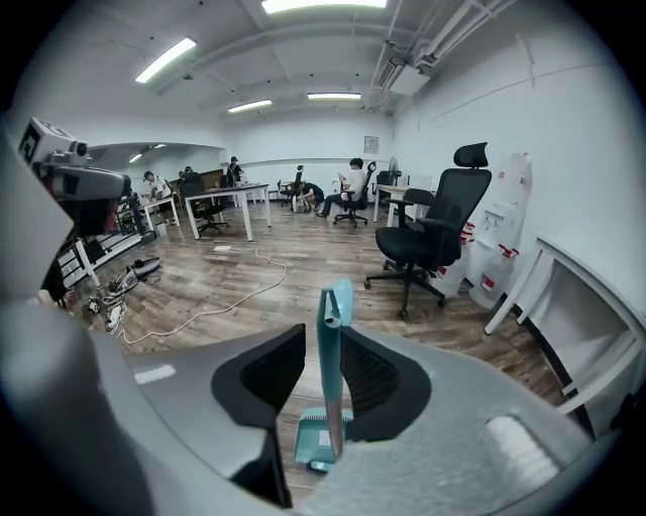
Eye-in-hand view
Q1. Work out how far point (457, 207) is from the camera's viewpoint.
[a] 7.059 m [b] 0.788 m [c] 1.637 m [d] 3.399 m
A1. [b]

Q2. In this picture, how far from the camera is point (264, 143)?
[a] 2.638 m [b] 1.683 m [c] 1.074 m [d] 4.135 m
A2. [d]

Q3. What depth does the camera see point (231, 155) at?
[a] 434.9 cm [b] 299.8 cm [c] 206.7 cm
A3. [a]

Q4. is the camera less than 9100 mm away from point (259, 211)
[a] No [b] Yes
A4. [b]

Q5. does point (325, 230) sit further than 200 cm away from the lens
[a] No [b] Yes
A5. [b]

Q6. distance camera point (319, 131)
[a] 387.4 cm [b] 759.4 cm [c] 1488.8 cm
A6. [a]

